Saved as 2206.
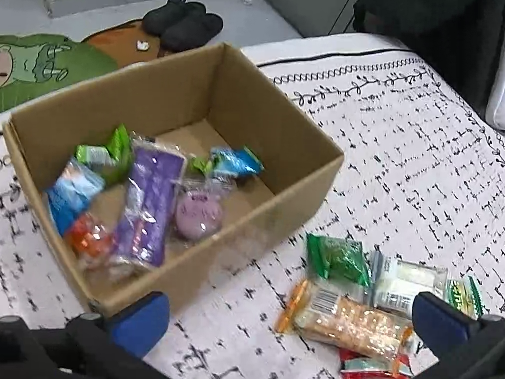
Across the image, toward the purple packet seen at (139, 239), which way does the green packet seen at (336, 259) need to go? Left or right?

left

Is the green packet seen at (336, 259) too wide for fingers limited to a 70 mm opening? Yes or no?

no

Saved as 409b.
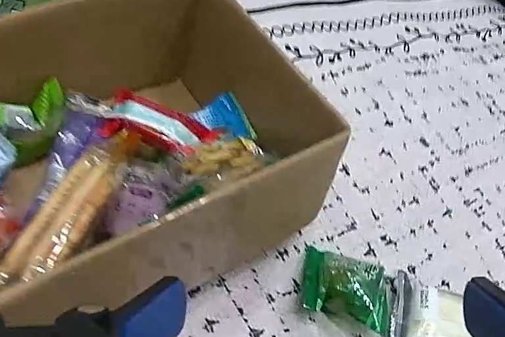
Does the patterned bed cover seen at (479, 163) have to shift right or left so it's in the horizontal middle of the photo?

left

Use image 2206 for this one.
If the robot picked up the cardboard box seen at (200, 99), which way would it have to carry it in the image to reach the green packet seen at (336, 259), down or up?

down

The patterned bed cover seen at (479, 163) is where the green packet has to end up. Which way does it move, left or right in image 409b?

right

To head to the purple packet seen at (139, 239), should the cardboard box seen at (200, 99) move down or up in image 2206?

down

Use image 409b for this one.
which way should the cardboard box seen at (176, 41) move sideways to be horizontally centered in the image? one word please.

right

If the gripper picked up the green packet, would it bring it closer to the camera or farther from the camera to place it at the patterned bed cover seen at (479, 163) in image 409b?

farther

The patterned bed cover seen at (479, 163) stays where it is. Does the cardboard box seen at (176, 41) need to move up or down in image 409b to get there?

down

